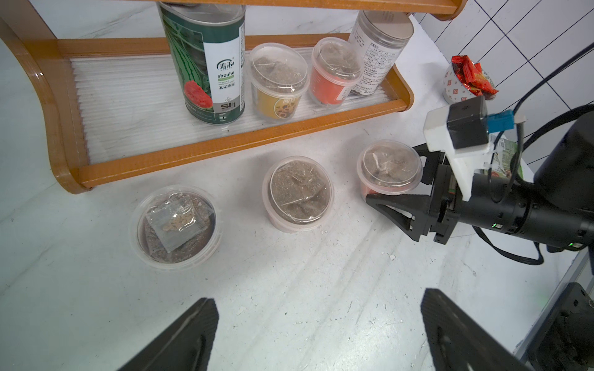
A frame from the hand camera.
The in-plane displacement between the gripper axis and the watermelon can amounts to 0.083 metres left and 0.119 metres up.
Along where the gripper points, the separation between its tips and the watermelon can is 0.148 metres.
